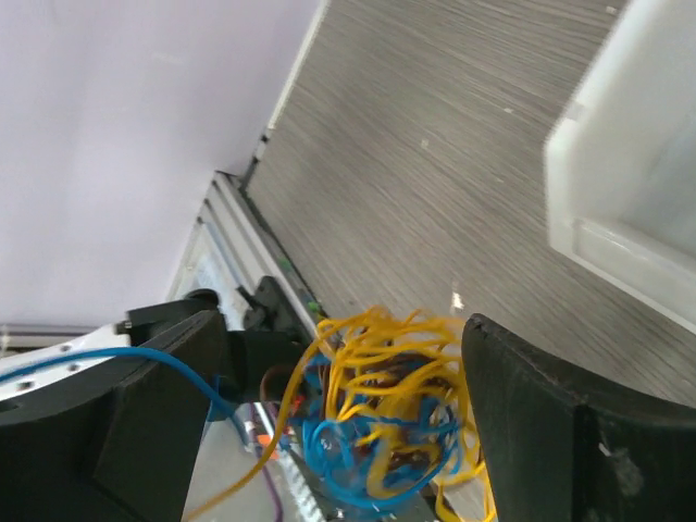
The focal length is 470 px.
depth to the surface at (96, 159) (cm): 55.0
distant one of the surface at (465, 134), the surface at (317, 128): surface at (317, 128)
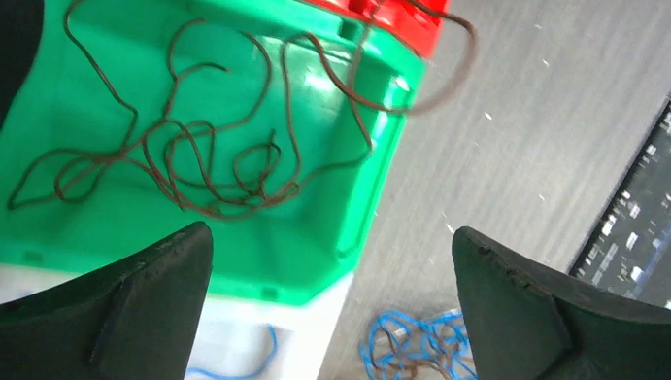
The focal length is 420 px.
depth to the green bin at (315, 236) (cm): 23.4
distant one of the surface at (365, 170), the surface at (355, 28): surface at (365, 170)
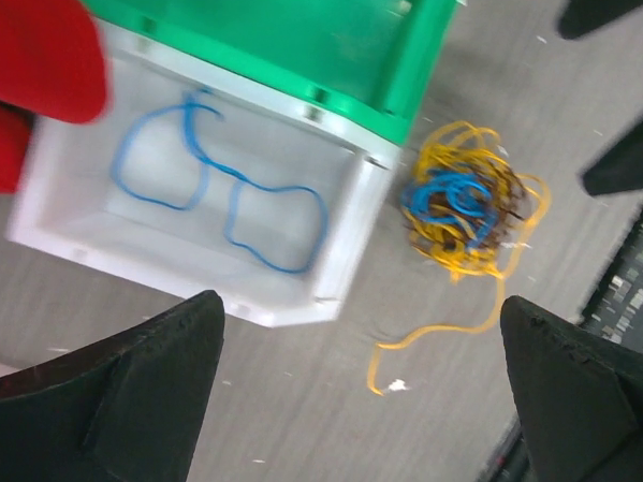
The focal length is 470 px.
depth to the white bin at (73, 242) (cm): 25.6
distant one of the surface at (119, 378), the surface at (604, 77): surface at (604, 77)
